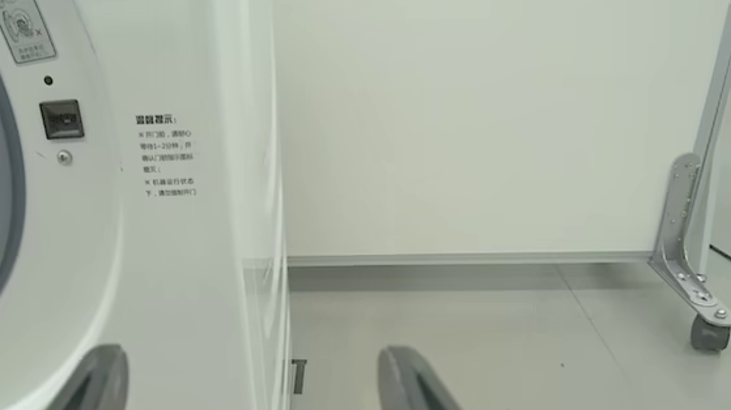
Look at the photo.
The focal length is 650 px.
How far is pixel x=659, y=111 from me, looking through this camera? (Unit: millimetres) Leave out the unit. 949
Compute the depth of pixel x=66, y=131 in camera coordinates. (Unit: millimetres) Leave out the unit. 326
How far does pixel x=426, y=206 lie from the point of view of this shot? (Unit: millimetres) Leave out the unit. 990
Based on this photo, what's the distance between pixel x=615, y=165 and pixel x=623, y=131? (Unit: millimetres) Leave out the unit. 48
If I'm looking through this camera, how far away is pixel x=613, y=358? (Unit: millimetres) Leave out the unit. 910
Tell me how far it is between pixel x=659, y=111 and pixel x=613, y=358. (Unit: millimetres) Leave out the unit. 326
